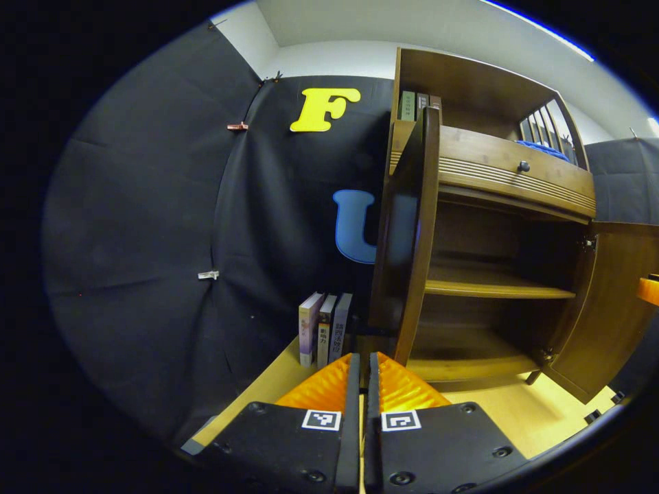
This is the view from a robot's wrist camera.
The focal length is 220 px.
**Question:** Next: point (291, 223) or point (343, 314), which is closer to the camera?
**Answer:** point (343, 314)

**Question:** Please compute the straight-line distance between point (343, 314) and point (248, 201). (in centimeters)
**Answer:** ~58.1 cm

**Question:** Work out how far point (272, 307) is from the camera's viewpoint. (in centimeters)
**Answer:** ~80.2 cm

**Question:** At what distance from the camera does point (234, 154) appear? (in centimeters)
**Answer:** ~73.8 cm

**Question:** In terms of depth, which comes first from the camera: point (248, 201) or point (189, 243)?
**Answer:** point (189, 243)

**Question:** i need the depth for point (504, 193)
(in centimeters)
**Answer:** ~27.1 cm

